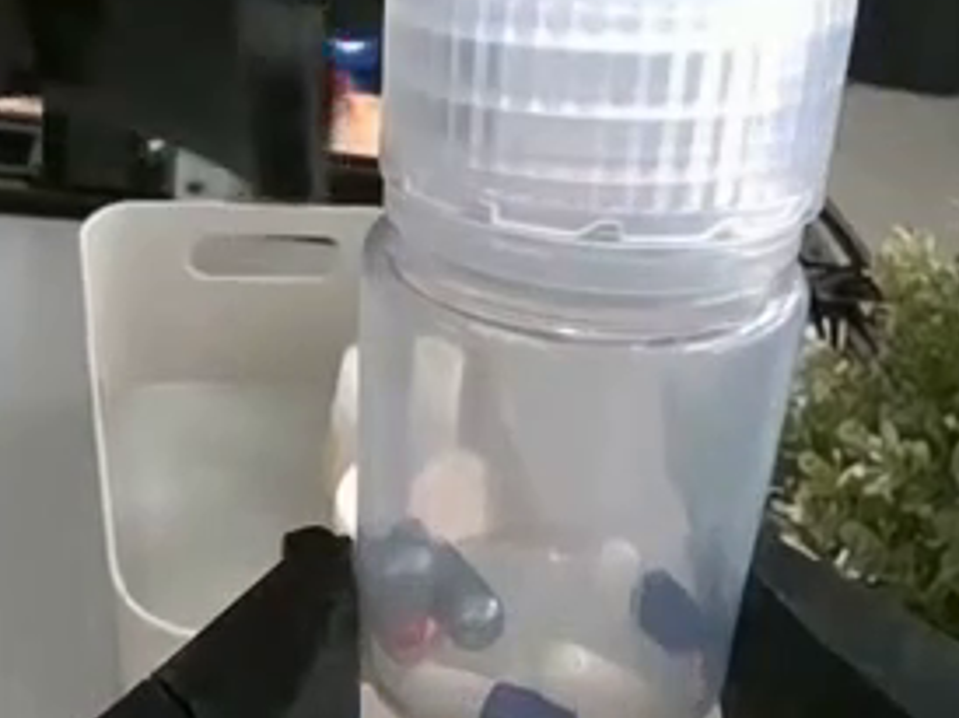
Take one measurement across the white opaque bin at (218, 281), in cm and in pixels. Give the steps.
Physical size ≈ 8.5 cm
Edges: (96, 444), (327, 444)
Apparent size = 327 − 96 = 231 px
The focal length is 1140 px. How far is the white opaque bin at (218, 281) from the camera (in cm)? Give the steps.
Distance = focal length × physical size ÷ apparent size = 1140 × 8.5 ÷ 231 = 41.9 cm
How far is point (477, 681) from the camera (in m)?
0.095
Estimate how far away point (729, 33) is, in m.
0.074
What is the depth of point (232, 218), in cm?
41.3
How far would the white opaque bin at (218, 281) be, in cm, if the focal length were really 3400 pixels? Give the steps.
Distance = focal length × physical size ÷ apparent size = 3400 × 8.5 ÷ 231 = 125.1 cm
